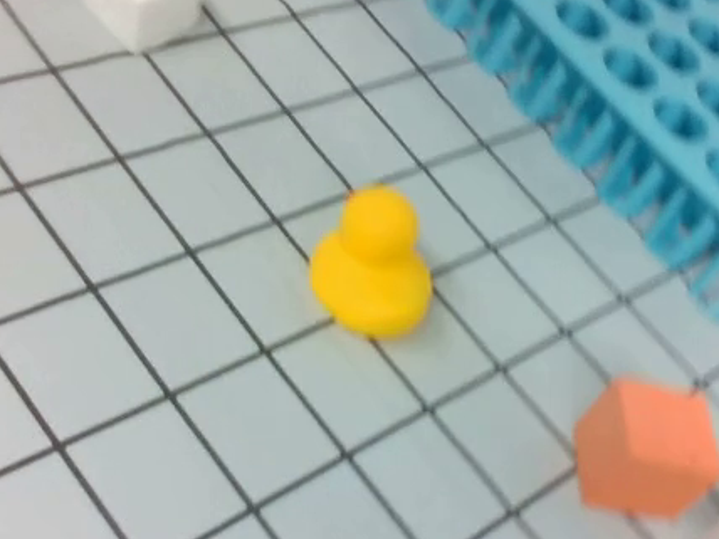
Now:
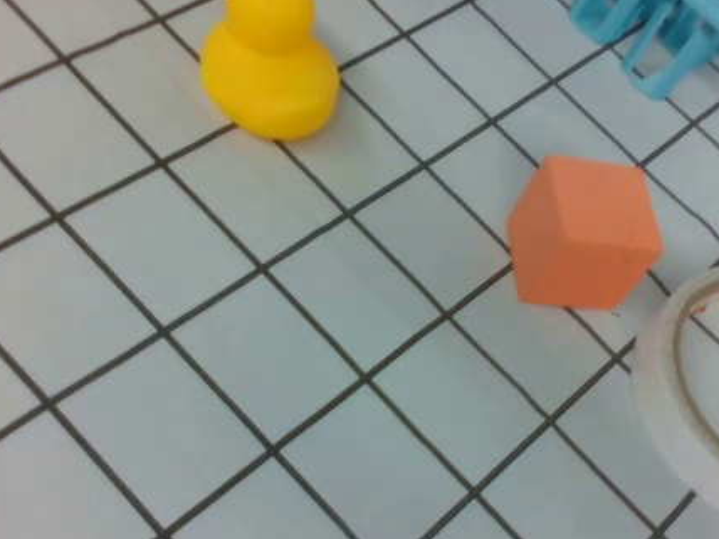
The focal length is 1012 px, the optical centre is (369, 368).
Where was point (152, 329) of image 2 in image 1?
[242, 506]
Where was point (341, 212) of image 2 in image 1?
[422, 407]
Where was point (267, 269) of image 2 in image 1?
[351, 456]
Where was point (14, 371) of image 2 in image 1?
[119, 535]
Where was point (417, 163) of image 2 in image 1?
[494, 366]
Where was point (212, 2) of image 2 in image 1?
[325, 209]
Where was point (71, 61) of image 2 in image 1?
[196, 253]
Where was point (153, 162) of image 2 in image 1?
[258, 349]
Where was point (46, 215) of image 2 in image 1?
[159, 393]
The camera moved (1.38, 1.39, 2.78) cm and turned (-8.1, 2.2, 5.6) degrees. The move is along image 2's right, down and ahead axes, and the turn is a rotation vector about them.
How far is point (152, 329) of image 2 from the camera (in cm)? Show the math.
Match in image 1: (242, 506)
Lens distortion: small
Without the rotation = (242, 506) rotated by (8.1, -2.2, -5.6) degrees = (211, 376)
Disparity in x = 211 - 152 = 59 px
Pixels from centre = 211 - 369 = -158 px
Depth = (focal length * move right - pixels from centre * move ahead) / disparity = (1012 * 1.38 - (-158) * 2.78) / 59 = (1396.56 - (-439.24)) / 59 = 1835.8 / 59 = 31.1 cm
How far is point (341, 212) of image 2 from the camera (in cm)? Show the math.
Match in image 1: (422, 407)
Lens distortion: small
Without the rotation = (422, 407) rotated by (8.1, -2.2, -5.6) degrees = (380, 260)
Disparity in y = 260 - 212 = 48 px
Pixels from centre = 260 - 368 = -108 px
Depth = (focal length * move down - pixels from centre * move ahead) / disparity = (1012 * 1.39 - (-108) * 2.78) / 48 = (1406.68 - (-300.24)) / 48 = 1706.92 / 48 = 35.6 cm
